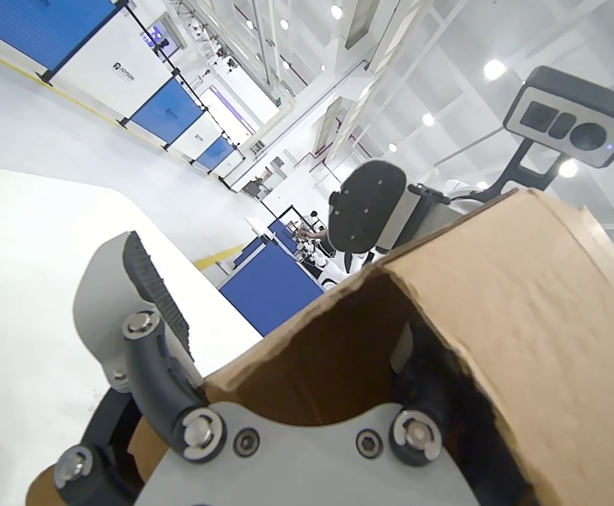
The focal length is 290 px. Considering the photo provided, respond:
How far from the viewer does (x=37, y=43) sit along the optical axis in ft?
7.281

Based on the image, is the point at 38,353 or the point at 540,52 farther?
the point at 540,52

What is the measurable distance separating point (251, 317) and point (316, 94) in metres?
5.307

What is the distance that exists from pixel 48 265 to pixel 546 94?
46.6cm

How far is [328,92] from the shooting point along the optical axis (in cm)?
535.2

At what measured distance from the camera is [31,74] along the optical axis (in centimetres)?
243.2

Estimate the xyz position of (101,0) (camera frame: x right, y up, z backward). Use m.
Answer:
(-1.848, 2.261, -2.313)

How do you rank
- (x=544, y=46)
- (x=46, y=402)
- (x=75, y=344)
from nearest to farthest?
(x=46, y=402) → (x=75, y=344) → (x=544, y=46)

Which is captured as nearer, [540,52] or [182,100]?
[540,52]

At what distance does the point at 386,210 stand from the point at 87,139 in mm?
3309

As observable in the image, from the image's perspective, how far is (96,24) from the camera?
2472 mm

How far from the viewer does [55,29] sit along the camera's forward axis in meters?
2.237

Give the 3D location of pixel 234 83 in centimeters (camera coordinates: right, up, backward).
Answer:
(-155.6, 363.7, -597.4)

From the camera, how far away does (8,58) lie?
2.153 metres

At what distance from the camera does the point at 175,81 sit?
12.588ft

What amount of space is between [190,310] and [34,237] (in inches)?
9.47

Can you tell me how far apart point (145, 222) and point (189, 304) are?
219 mm

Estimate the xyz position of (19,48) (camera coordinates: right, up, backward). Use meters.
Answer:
(-2.431, 1.717, -2.136)

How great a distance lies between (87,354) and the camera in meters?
0.275

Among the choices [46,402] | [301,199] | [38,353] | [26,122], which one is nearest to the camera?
[46,402]

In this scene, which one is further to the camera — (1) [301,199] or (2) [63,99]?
(1) [301,199]

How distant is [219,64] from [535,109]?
7153mm

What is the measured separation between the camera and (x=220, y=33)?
570.5 cm
